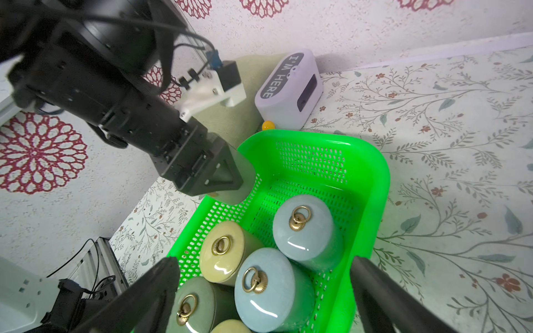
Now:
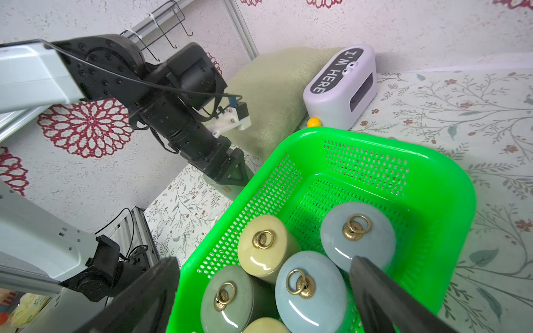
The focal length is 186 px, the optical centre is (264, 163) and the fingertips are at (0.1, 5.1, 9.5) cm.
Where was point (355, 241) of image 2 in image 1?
[300, 230]
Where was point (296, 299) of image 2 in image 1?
[251, 295]
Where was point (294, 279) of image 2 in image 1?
[249, 277]
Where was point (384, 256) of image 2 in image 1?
[325, 240]
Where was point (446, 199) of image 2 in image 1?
[371, 180]
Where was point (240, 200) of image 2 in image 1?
[200, 211]
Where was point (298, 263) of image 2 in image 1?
[252, 262]
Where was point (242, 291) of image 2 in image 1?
[204, 300]
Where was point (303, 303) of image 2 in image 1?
[257, 298]
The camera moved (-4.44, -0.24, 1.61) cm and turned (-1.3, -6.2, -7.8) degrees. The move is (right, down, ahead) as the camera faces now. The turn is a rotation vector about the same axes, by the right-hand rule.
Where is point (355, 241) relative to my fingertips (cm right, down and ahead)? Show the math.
Same point in image 1: (300, 230)
Lens distortion: small
Corrected for the turn = (300, 230) rotated by (1.3, 6.2, 7.8) degrees = (312, 233)
Shift in x = 312 - 355 = -43 px
Pixels from centre = 312 - 264 = 48 px
Depth = (focal length * move right - pixels from centre * move ahead) / shift = (186 * (-4.44) - 48 * 1.61) / (-43) = (-825.84 - 77.28) / (-43) = -903.12 / (-43) = 21.0 cm
Right of the camera: about 10.3 cm
Down from the camera: about 8.2 cm
From the fingertips = (right, down, depth) - fingertips = (10.3, 8.2, 21.0) - (0.1, 5.1, 9.5) = (10.2, 3.1, 11.5) cm
Would closing now pinch that exact spot? no
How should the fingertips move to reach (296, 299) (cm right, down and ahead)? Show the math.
Same point in image 1: (251, 295)
Lens distortion: small
Corrected for the turn = (251, 295) rotated by (1.3, 6.2, 7.8) degrees = (254, 286)
Shift in x = 254 - 296 = -42 px
Pixels from centre = 254 - 264 = -10 px
Depth = (focal length * move right - pixels from centre * move ahead) / shift = (186 * (-4.44) - (-10) * 1.61) / (-42) = (-825.84 - (-16.1)) / (-42) = -809.74 / (-42) = 19.3 cm
Right of the camera: about 3.4 cm
Down from the camera: about 13.2 cm
From the fingertips = (right, down, depth) - fingertips = (3.4, 13.2, 19.3) - (0.1, 5.1, 9.5) = (3.3, 8.1, 9.8) cm
Would closing now pinch that exact spot? no
